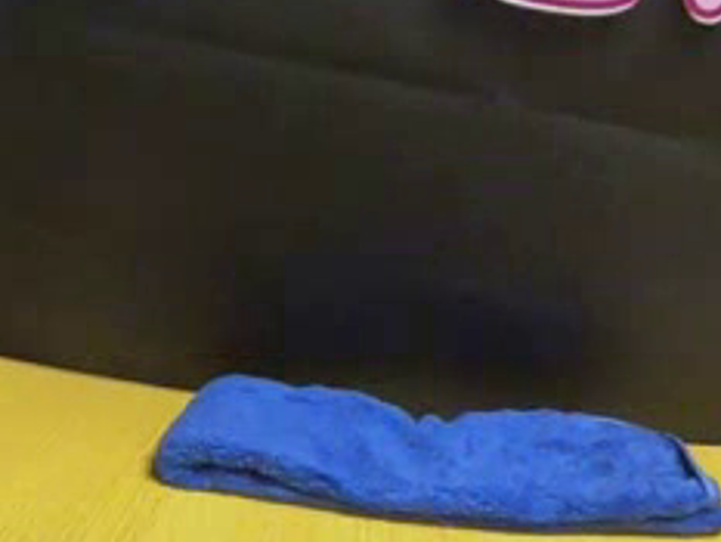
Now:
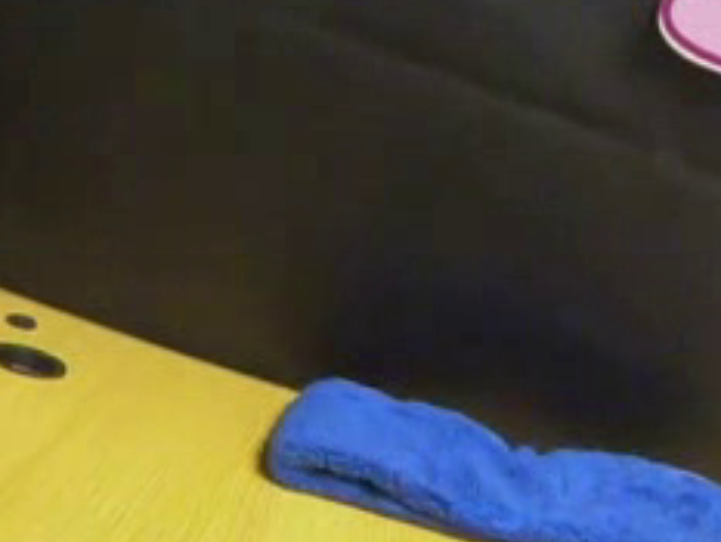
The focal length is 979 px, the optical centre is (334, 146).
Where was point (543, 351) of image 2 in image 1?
[430, 317]
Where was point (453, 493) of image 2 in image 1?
[344, 472]
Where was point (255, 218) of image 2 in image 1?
[119, 228]
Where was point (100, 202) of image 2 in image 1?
out of view
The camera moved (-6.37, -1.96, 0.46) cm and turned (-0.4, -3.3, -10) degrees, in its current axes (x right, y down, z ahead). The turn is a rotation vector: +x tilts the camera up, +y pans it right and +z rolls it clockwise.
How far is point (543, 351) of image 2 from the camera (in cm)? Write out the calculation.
Match in image 1: (430, 317)
Lens distortion: too large to triangulate
Depth ≈ 64.6 cm
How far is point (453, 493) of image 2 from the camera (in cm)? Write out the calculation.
Match in image 1: (344, 472)
Lens distortion: too large to triangulate
Depth ≈ 52.8 cm
